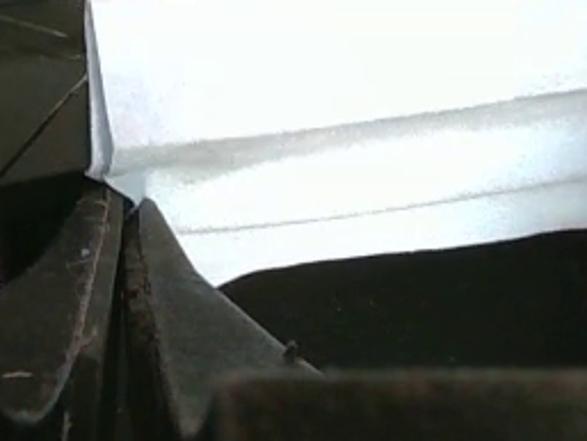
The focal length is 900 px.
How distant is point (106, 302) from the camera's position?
97 mm

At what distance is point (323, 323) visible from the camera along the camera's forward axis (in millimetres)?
190

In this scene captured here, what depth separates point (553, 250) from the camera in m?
0.200

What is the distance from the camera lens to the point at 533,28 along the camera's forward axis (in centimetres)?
15.9

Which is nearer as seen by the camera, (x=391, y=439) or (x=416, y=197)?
(x=391, y=439)

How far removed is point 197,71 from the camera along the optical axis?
0.143 m

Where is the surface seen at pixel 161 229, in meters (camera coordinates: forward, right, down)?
(0.122, -0.018, 0.001)

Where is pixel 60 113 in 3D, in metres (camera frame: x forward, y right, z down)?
(0.127, -0.034, -0.015)

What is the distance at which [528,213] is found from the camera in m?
0.186

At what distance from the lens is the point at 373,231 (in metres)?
0.176

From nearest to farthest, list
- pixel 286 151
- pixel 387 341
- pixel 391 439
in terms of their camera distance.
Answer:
pixel 391 439
pixel 286 151
pixel 387 341

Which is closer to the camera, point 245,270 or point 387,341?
point 245,270

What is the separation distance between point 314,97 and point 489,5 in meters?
0.034

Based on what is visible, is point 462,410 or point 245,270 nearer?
point 462,410

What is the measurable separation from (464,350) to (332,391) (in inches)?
6.59

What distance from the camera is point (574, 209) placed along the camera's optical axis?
0.622 feet

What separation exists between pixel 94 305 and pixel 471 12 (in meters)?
0.090

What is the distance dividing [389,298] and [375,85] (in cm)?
5.4

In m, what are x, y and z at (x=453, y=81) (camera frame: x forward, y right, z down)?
(0.157, 0.027, -0.024)

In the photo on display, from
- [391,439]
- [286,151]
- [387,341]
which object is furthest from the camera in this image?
[387,341]

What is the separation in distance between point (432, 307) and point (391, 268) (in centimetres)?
1.3

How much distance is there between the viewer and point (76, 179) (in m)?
0.133

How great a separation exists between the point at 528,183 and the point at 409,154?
2.7 cm
